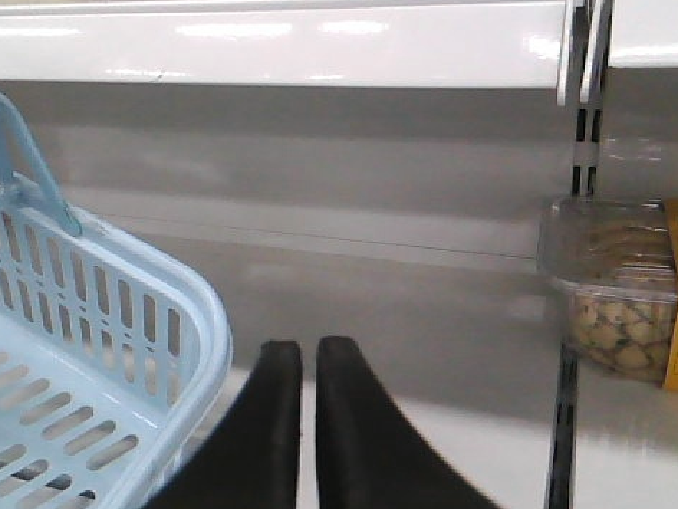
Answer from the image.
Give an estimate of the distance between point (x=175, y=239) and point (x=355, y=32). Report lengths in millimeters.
571mm
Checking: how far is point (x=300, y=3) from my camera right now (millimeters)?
266mm
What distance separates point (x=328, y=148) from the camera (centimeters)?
67.6cm
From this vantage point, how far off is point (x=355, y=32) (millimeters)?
256mm
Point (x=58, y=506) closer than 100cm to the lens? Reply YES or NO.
YES
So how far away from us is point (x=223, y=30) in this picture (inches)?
10.8in
